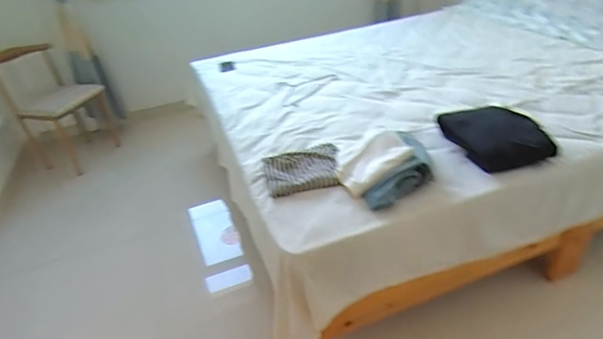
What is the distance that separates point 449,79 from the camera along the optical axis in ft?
5.552

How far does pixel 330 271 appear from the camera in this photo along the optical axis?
0.996 metres

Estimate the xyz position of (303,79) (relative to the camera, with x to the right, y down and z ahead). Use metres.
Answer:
(0.009, -0.420, 1.903)

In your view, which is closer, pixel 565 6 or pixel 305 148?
pixel 305 148

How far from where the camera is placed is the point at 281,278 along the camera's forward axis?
1018mm

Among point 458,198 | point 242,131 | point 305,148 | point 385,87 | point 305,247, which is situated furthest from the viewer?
point 385,87

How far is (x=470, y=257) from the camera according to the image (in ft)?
3.669

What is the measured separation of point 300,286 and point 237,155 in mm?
579

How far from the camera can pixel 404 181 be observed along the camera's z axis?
106.4cm

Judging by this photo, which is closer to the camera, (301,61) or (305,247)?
(305,247)

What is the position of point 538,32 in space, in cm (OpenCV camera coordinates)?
(117.1, -67.6, 201.6)

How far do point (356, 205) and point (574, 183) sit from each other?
2.053ft

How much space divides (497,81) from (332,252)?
1.092 m

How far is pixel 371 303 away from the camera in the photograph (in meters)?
1.161

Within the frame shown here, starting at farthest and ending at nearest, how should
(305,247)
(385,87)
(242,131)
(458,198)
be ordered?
(385,87) > (242,131) > (458,198) > (305,247)

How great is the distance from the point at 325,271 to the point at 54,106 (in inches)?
66.54

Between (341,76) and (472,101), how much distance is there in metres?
0.616

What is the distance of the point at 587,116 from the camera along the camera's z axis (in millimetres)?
1313

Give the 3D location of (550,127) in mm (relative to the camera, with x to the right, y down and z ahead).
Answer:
(770, -130, 1259)

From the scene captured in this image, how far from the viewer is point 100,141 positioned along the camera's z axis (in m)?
2.434

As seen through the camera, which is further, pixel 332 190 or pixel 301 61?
pixel 301 61

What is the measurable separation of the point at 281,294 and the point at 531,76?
132.9 centimetres

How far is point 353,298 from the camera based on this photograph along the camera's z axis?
1020mm
